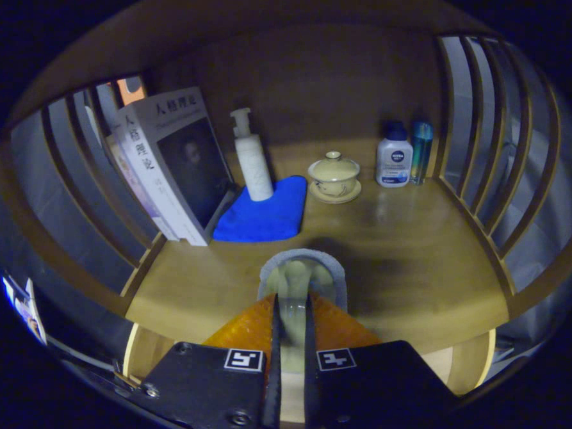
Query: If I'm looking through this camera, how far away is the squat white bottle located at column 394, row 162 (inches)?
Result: 11.8 inches
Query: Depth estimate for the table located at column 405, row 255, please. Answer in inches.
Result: 8.8 inches
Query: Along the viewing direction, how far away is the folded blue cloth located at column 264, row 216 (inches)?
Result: 12.0 inches
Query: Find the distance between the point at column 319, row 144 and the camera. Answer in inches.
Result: 13.2 inches
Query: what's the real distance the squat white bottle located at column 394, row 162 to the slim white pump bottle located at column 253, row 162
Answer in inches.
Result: 9.2 inches
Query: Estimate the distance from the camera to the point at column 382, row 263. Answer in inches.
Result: 8.8 inches
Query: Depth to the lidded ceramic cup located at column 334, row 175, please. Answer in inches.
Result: 11.6 inches
